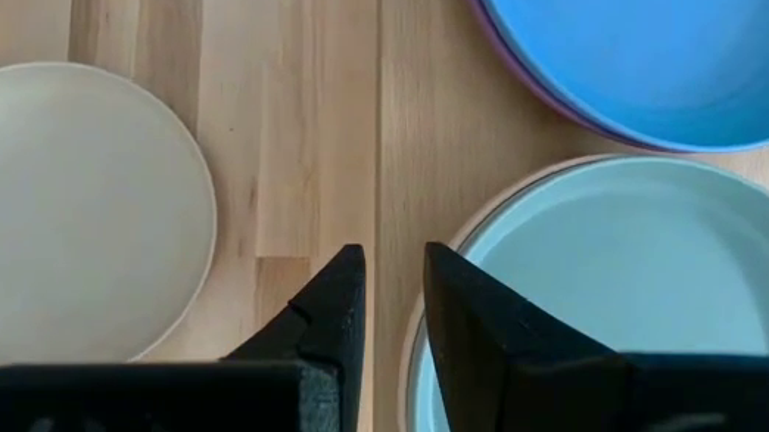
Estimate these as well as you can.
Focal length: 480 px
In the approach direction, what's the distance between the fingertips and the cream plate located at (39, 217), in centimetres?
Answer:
approx. 18.8 cm
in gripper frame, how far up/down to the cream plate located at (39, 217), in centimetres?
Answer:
down 7.5 cm
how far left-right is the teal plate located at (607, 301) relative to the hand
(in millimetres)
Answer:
right 96 mm
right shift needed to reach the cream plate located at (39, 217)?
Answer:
no
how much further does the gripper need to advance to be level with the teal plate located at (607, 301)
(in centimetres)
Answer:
approx. 7.3 cm
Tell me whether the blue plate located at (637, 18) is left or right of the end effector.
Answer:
right
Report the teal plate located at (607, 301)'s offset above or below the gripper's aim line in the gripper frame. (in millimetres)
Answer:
down 60 mm
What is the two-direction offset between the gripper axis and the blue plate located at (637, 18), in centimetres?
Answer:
right 11.5 cm, then up 5.0 cm
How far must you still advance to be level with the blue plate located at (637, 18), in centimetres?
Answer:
approx. 12.6 cm
